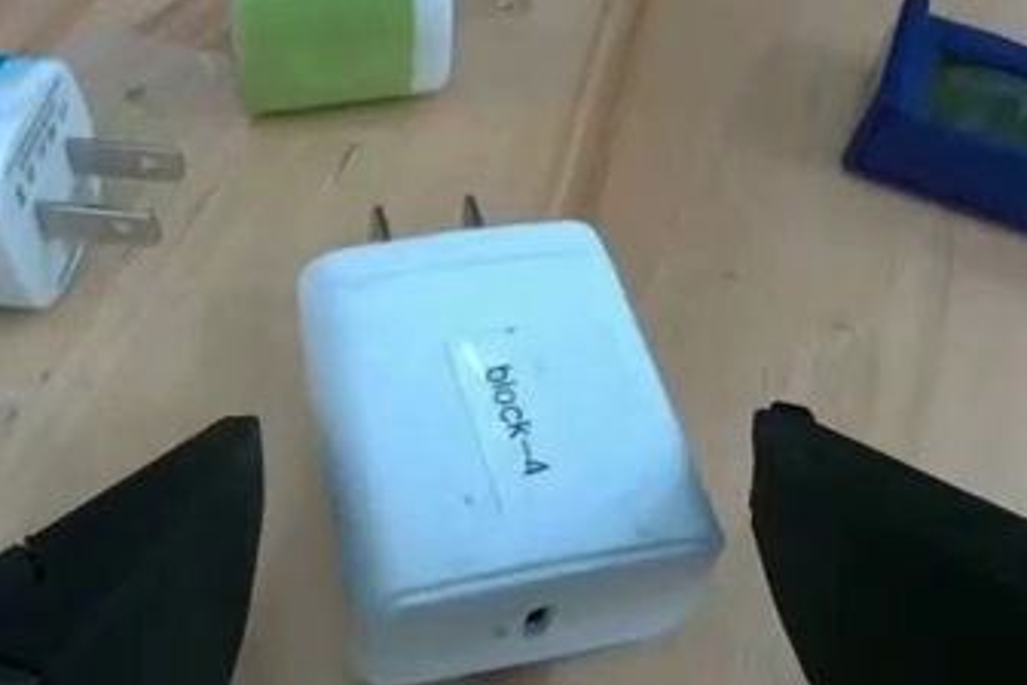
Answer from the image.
Before the grasp: does the white charger at (533, 539) fit within a 67 millimetres grip aperture? Write 1 for yes and 0 for no.

1

